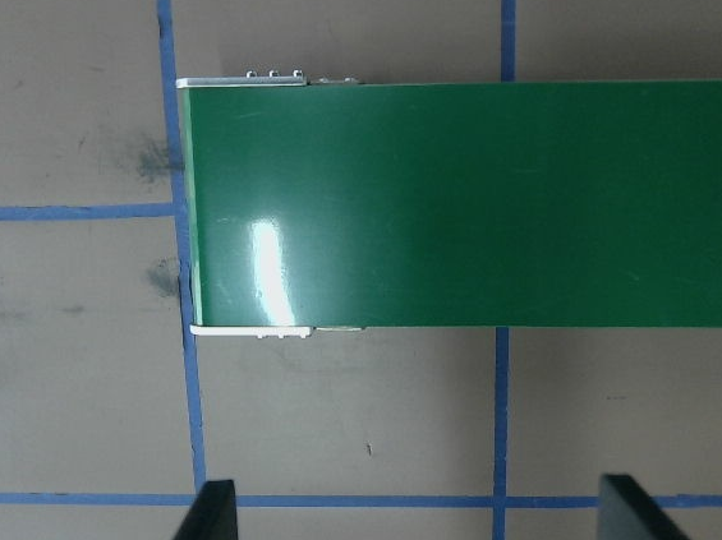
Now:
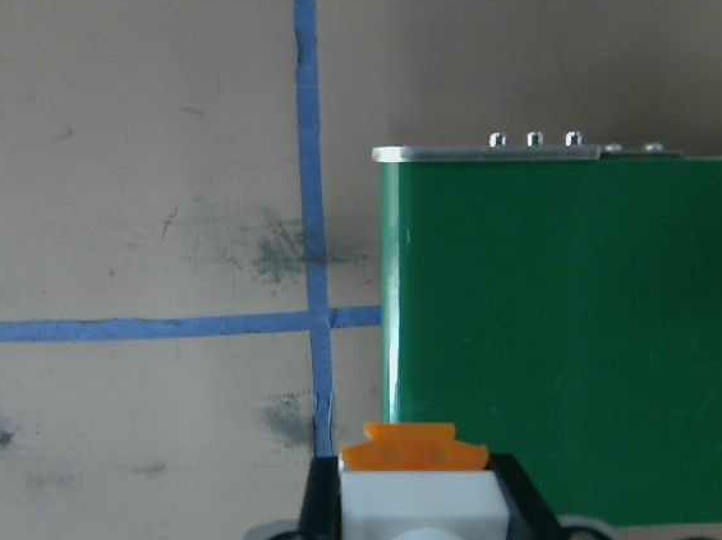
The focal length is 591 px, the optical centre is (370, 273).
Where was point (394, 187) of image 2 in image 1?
[188, 106]
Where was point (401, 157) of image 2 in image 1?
[187, 84]
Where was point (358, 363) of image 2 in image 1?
hidden
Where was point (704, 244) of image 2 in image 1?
[380, 140]
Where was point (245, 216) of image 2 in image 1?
[130, 137]
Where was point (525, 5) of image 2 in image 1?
out of view
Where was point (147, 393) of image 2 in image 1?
[70, 257]
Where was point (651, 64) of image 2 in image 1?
[393, 33]
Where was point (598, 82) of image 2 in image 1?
[358, 46]
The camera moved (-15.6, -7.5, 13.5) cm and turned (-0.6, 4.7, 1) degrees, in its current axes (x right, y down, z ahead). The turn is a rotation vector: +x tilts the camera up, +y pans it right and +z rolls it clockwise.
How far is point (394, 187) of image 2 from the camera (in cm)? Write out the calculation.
Match in image 1: (188, 106)
Lens distortion: small
With the camera's turn undone = (188, 106) rotated by (0.6, -4.7, -1) degrees = (130, 98)
Disparity in x = 130 - 394 = -264 px
Pixels from centre = 130 - 370 = -240 px
Depth = (focal length × move right - pixels from centre × move ahead) / disparity = (591 × (-15.6) - (-240) × 13.5) / (-264) = (-9219.6 - (-3240)) / (-264) = -5979.6 / (-264) = 22.7 cm
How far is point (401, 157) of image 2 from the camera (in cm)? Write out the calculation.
Match in image 1: (187, 84)
Lens distortion: small
With the camera's turn undone = (187, 84) rotated by (0.6, -4.7, -1) degrees = (128, 75)
Disparity in x = 128 - 401 = -273 px
Pixels from centre = 128 - 370 = -242 px
Depth = (focal length × move right - pixels from centre × move ahead) / disparity = (591 × (-15.6) - (-242) × 13.5) / (-273) = (-9219.6 - (-3267)) / (-273) = -5952.6 / (-273) = 21.8 cm
